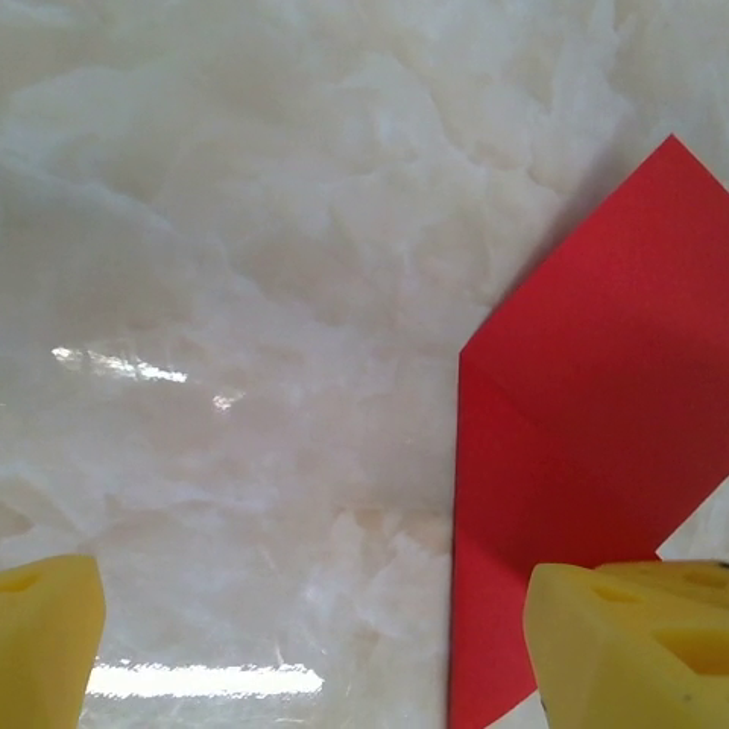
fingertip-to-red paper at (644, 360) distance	14 cm
